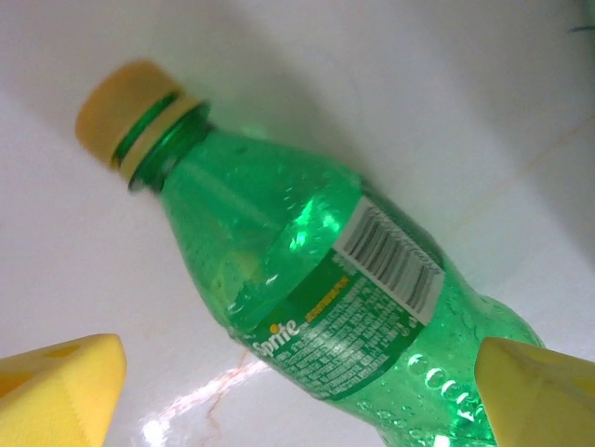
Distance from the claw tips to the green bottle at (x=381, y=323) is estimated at 22 millimeters.
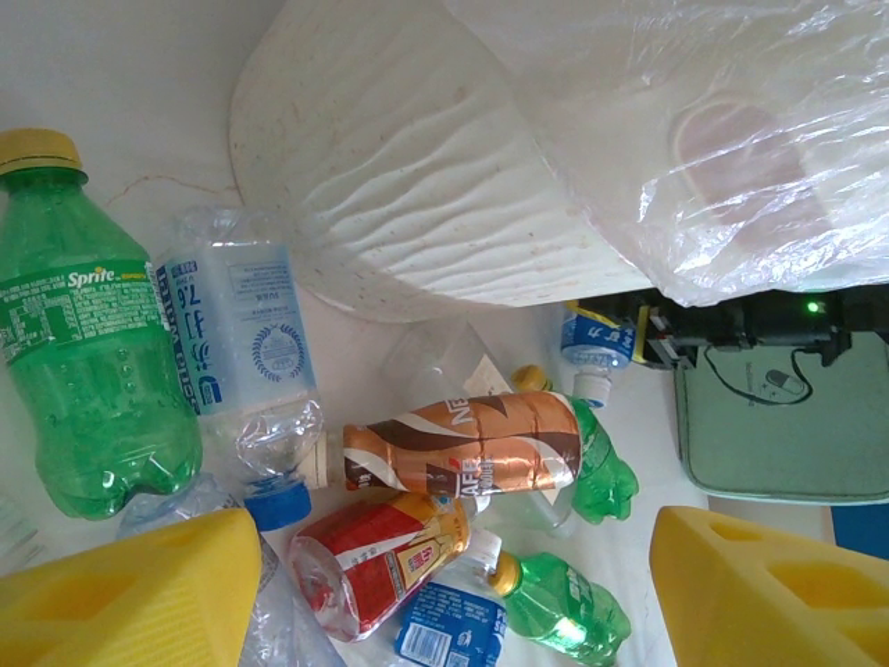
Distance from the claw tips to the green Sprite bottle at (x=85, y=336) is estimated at 184 millimeters.
